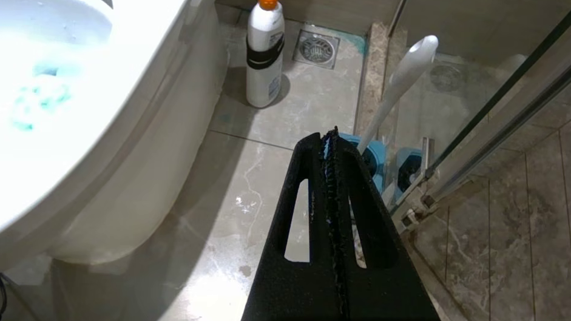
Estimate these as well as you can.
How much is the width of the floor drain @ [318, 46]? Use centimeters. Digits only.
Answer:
9.7
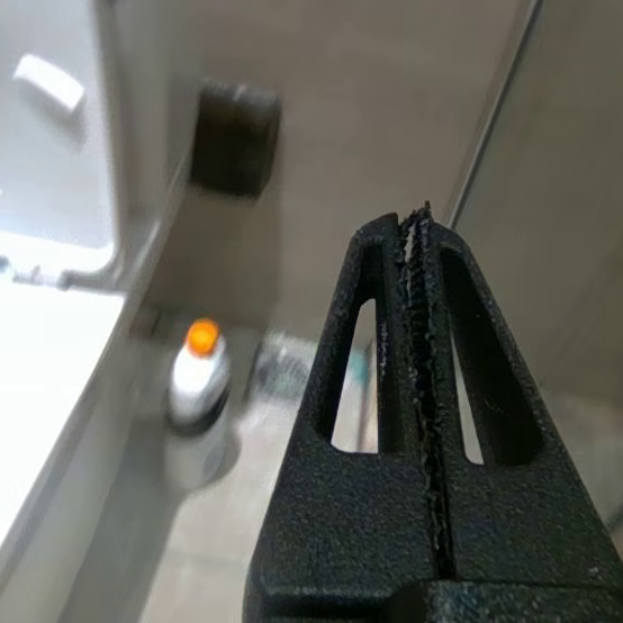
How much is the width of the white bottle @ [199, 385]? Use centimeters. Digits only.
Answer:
6.5
